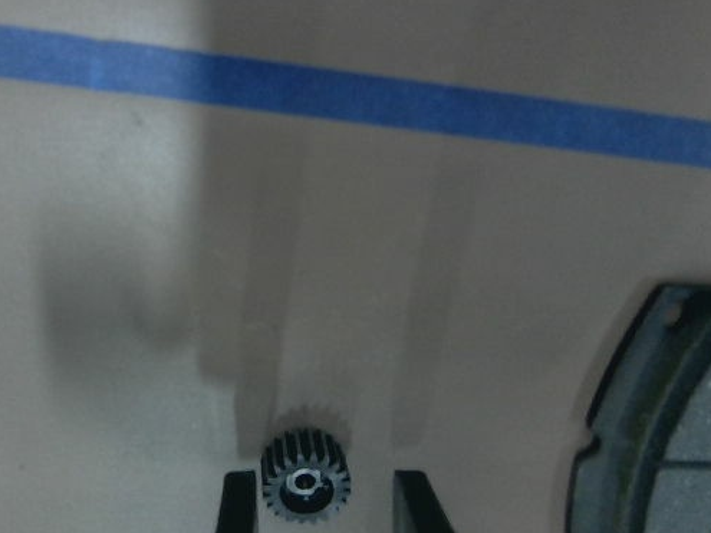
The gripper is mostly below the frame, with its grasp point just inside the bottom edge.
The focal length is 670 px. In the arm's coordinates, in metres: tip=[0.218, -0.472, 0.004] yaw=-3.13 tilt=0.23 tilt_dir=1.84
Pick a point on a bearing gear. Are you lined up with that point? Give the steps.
Bearing gear: at (305, 479)
Going straight down, the gripper lands at: (322, 504)
Gap right in the picture ≈ -0.004 m
Gap up in the picture ≈ 0.005 m
Picture right, in the arm's axes = (cos(yaw), sin(yaw)) = (cos(-3.13), sin(-3.13)) = (-1.000, -0.012)
Picture up, in the arm's axes = (-sin(yaw), cos(yaw)) = (0.012, -1.000)
Move = gap right × picture right + gap up × picture up = -0.004 × (-1.000, -0.012) + 0.005 × (0.012, -1.000) = (0.004, -0.005) m
Target = tip + move = (0.218, -0.472) + (0.004, -0.005) = (0.222, -0.477) m
Length of the move = √(0.004² + (-0.005)²) = 0.006 m
Lined up (within 0.02 m)? 0.006 < 0.02, so yes
